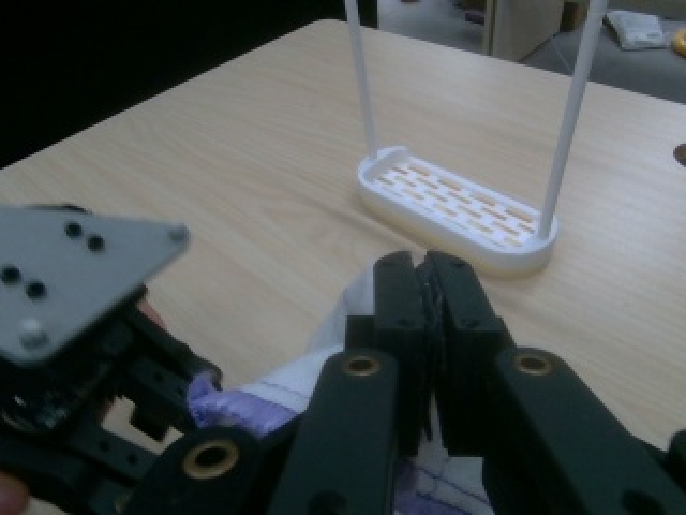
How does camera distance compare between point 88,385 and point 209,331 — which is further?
point 209,331

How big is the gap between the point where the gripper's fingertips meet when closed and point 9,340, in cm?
11.1

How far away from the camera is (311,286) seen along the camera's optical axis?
1.092 feet

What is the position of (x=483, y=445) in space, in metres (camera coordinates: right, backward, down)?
(0.024, -0.076, 0.031)

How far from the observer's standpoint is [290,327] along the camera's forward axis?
31.0 cm

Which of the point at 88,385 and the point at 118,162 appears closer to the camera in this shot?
the point at 88,385

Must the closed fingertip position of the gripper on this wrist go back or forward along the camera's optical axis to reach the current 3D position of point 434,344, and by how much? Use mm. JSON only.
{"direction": "back", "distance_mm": 27}

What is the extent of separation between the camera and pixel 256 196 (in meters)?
0.41

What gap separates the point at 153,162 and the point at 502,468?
47.2 cm

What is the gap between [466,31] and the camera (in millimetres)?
2044

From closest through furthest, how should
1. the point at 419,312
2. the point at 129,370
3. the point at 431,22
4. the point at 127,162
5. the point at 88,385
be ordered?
the point at 419,312 → the point at 88,385 → the point at 129,370 → the point at 127,162 → the point at 431,22

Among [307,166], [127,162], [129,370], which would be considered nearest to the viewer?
[129,370]

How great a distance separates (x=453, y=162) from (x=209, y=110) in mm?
289

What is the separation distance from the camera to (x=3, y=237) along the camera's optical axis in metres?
0.14

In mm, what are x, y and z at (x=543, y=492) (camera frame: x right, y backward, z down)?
(23, -51, 27)

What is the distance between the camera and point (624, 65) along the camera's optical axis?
67.94 inches

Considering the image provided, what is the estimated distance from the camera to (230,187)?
0.43 metres

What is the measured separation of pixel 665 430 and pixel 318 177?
0.32 metres

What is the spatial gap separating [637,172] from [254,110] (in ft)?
1.27

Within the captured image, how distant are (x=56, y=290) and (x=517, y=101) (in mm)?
461

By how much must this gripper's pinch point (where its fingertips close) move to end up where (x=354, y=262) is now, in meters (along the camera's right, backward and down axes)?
(-0.007, -0.231, -0.003)

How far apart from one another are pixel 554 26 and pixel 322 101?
172.5cm

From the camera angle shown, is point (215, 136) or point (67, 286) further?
point (215, 136)

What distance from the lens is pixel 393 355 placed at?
0.08m

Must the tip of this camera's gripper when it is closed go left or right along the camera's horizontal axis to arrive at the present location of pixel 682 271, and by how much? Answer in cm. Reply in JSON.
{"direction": "right", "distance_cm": 21.4}

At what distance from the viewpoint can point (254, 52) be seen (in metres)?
0.64

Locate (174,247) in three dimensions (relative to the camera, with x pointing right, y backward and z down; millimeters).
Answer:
(-49, -140, -3)
